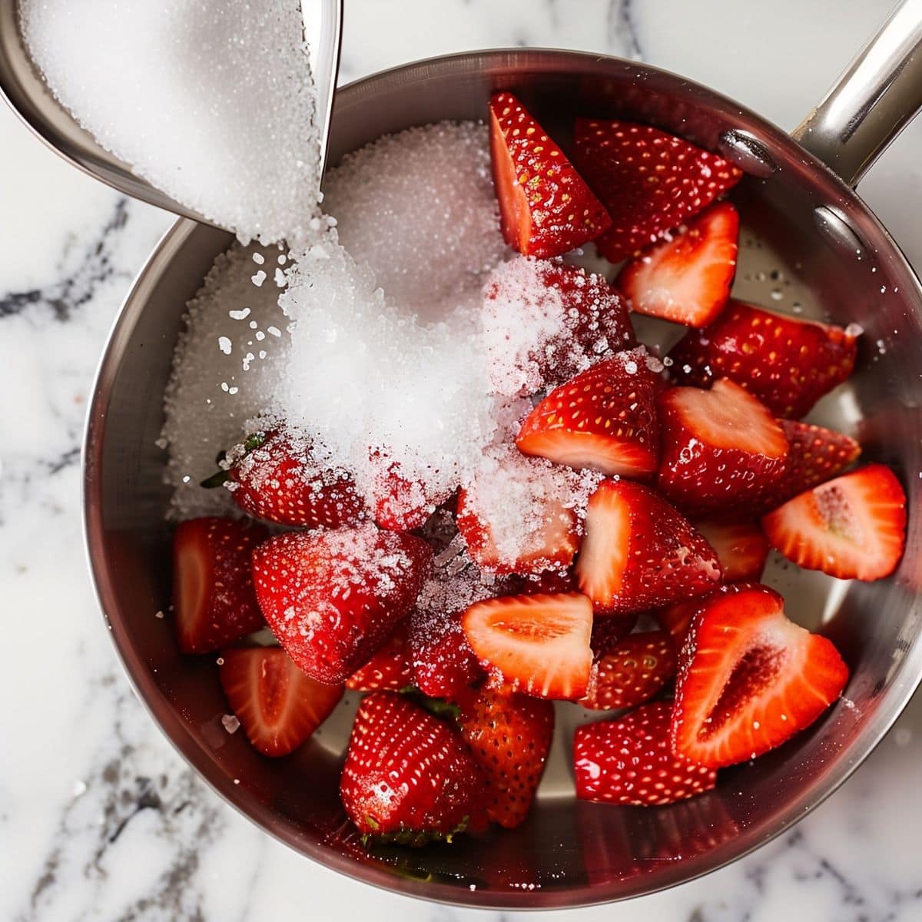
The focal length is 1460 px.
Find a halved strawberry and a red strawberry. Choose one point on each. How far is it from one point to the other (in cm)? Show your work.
Halved strawberry: pixel (748, 678), depth ≈ 30.7 cm
Red strawberry: pixel (767, 356), depth ≈ 31.5 cm
Gap across the image ≈ 6.9 cm
Depth gap = 31.5 − 30.7 = 0.8 cm
Straight-line distance = √(gap across the image² + depth gap²) = √(6.9² + 0.8²) = 6.9 cm
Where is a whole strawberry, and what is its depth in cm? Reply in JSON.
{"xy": [409, 774], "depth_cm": 29.9}
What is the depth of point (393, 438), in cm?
30.3
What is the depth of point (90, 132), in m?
0.280
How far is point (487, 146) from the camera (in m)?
0.317
